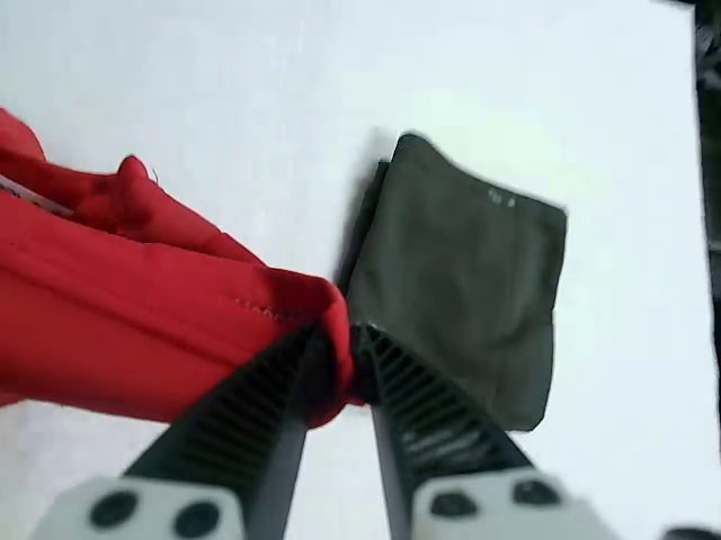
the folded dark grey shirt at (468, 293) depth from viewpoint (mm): 370
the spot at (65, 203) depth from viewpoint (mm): 260
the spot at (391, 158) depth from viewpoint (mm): 387
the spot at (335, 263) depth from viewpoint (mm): 356
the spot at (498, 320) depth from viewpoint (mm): 370
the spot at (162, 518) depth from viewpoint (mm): 70
